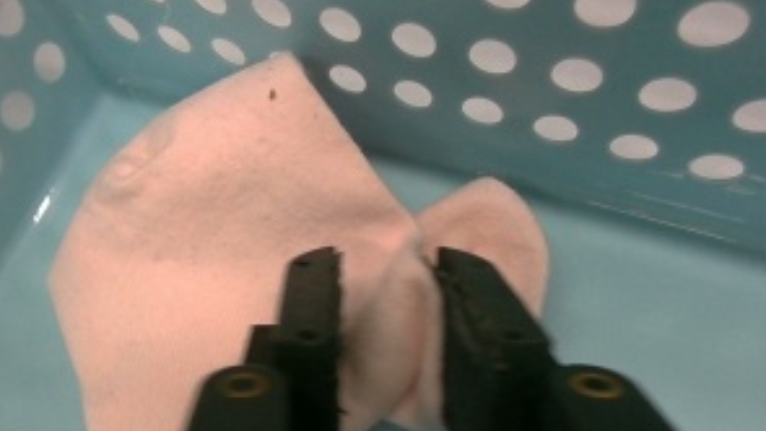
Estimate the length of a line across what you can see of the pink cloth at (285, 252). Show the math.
Real span ~ 9.9 cm
Edges: (54, 293), (527, 210)
Span in the image = sqrt((527 - 54)**2 + (293 - 210)**2) = 480 px
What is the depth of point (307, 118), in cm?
9.7
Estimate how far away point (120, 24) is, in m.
0.136
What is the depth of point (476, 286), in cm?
8.9
